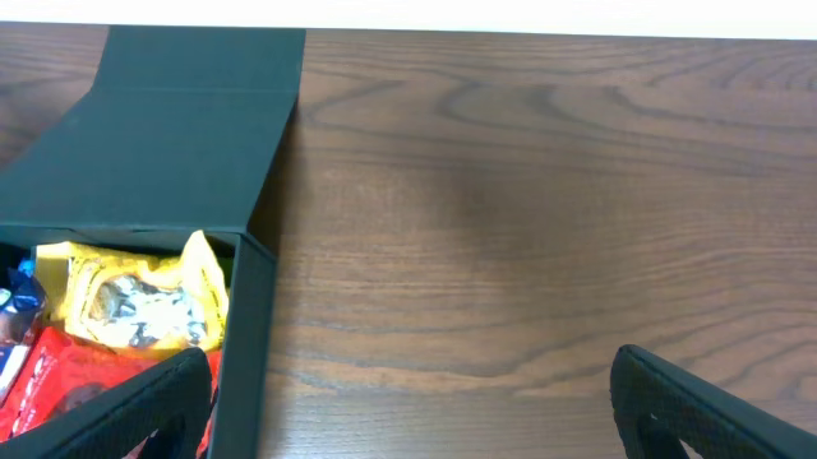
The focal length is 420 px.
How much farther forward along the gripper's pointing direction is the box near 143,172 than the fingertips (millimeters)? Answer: Estimated 226 mm.
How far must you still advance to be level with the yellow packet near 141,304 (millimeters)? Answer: Still 164 mm.
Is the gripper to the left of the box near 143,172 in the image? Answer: no
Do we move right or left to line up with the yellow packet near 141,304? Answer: Hmm, left.
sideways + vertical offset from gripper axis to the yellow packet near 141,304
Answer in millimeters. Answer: You'd move 184 mm to the left and 95 mm down.
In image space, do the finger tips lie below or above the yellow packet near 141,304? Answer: In the picture, the finger tips are below the yellow packet near 141,304.
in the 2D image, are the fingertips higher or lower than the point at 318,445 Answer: In the 2D image, the fingertips appear higher than the point at 318,445.
